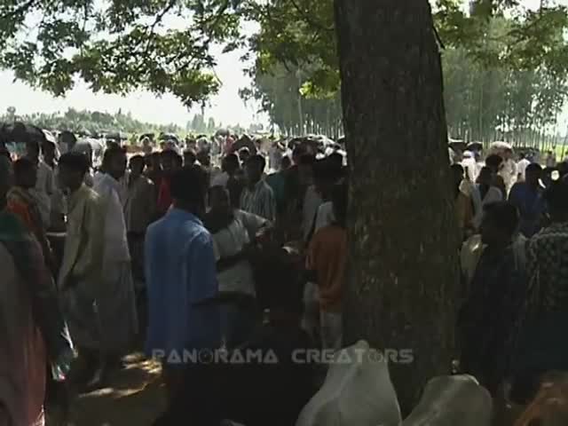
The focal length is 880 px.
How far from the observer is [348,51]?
4484 mm

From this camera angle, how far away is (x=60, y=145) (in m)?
18.8

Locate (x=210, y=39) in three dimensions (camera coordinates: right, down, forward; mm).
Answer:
(-864, -2048, 10445)

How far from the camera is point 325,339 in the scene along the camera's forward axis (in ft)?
17.9

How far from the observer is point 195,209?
4.46 m

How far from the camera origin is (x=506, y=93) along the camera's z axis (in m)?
47.2

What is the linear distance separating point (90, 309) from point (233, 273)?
162cm

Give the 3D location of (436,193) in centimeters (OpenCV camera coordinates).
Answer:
(76, -10, 442)

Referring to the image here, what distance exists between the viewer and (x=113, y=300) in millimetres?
6625

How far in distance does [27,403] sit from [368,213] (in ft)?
6.04

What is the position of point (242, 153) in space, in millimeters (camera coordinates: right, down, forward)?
(-602, -874, 12906)

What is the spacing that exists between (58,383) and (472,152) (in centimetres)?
1453

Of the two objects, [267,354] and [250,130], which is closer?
[267,354]

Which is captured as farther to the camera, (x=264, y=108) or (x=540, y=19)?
(x=264, y=108)

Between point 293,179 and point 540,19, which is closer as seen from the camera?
point 293,179

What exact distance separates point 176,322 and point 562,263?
187 cm

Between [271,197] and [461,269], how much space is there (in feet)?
10.1

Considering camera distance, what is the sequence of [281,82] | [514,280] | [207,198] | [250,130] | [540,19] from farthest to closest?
[250,130] → [281,82] → [540,19] → [207,198] → [514,280]

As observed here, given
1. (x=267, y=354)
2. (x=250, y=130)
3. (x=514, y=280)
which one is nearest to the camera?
(x=267, y=354)

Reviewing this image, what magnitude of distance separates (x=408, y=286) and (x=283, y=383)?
3.93ft

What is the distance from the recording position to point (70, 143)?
18000 millimetres

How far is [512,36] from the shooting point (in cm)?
1216

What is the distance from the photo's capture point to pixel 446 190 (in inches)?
176
